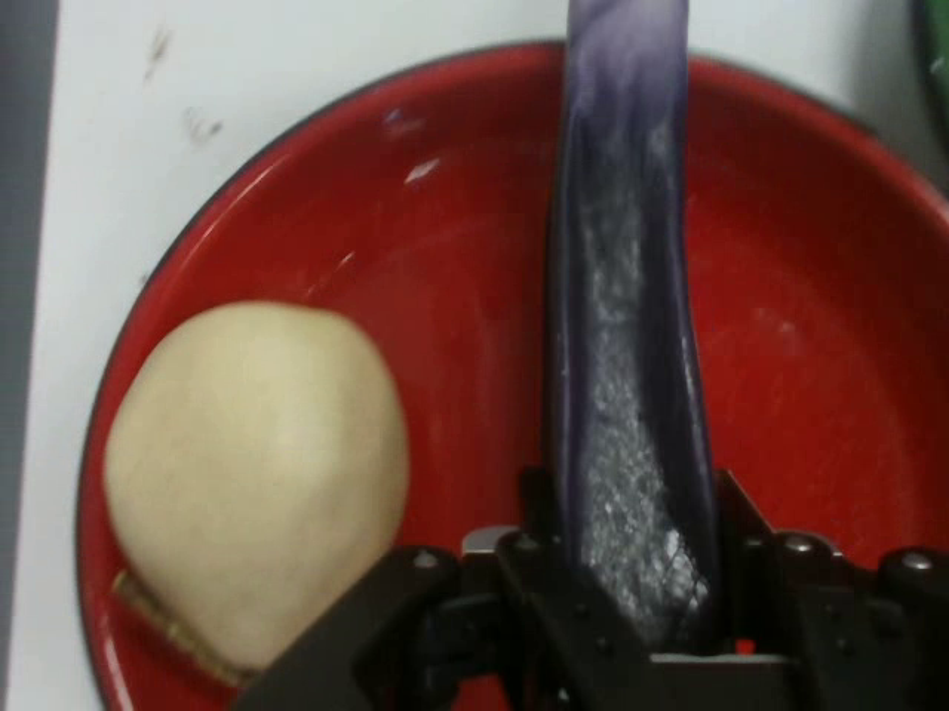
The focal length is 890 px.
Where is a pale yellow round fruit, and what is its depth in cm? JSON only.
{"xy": [251, 474], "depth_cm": 20.1}
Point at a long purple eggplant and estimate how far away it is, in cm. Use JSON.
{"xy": [622, 387], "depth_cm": 17.4}
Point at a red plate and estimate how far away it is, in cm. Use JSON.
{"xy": [829, 296], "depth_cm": 24.0}
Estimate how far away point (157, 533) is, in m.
0.204
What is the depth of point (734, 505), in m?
0.168
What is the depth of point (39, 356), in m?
0.291
